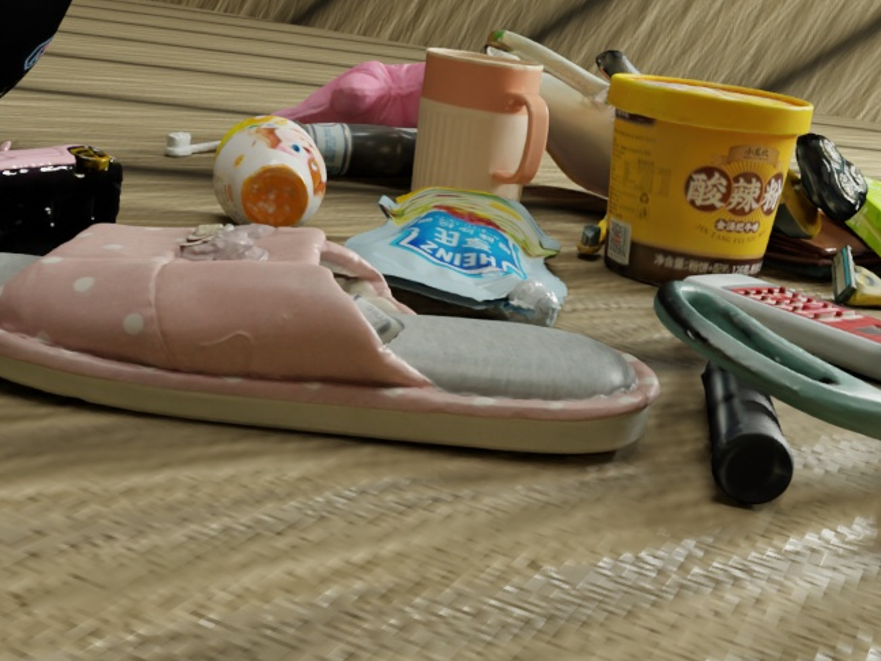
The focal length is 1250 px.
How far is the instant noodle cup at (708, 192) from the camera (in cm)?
74.5
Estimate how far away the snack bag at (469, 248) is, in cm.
64.9
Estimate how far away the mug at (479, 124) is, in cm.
86.7
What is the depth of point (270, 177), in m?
0.665
